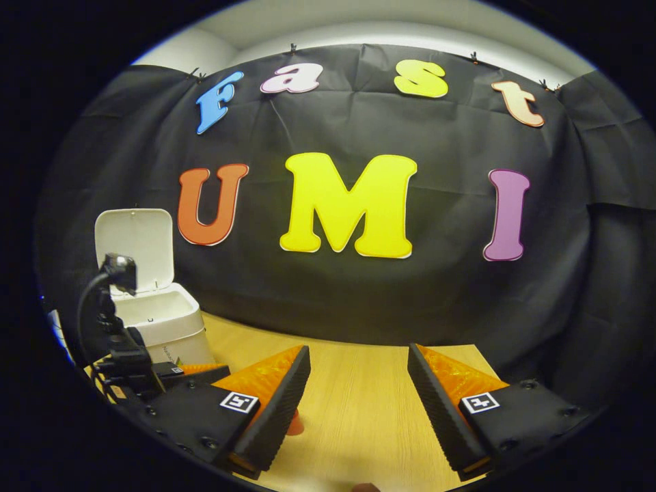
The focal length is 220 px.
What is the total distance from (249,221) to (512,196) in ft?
2.705

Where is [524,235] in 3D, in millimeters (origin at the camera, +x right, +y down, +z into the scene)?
(613, -46, 481)

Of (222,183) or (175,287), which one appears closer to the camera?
(175,287)

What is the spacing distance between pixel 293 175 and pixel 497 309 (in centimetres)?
82.0

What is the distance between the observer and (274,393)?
81 mm

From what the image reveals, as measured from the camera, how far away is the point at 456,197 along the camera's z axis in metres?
0.523

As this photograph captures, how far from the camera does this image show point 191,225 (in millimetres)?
713

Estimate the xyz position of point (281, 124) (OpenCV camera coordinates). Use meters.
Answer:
(-0.168, -0.452, 0.605)

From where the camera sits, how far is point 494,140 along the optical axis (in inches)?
19.04

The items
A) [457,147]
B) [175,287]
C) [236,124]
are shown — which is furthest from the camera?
[236,124]

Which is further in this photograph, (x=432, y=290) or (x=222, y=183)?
(x=222, y=183)

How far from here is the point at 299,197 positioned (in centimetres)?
60.1

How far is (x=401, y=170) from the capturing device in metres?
0.543

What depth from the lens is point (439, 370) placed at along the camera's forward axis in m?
0.093

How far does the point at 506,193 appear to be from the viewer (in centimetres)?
48.1

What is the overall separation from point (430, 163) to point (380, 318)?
54.6 centimetres

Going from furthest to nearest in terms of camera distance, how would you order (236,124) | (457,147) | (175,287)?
(236,124) > (457,147) > (175,287)

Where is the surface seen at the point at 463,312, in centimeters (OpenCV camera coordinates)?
(42.3, 24.1, 56.3)

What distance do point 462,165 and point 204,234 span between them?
88.5 centimetres

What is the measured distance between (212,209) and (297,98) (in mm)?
527

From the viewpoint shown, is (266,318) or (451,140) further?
(266,318)

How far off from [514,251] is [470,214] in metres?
0.212

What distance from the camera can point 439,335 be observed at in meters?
0.594
